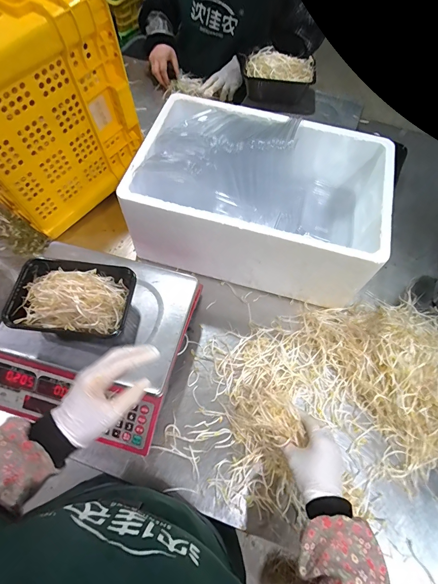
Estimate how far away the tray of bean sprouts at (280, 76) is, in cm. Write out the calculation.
Edge pixels: (244, 76), (315, 76)
True size ≈ 18.3 cm
Size in the image = 315 - 244 = 71 px
Focal length ≈ 320 px
Distance = focal length * true size / size in the image = 320 * 18.3 / 71 = 82.5 cm
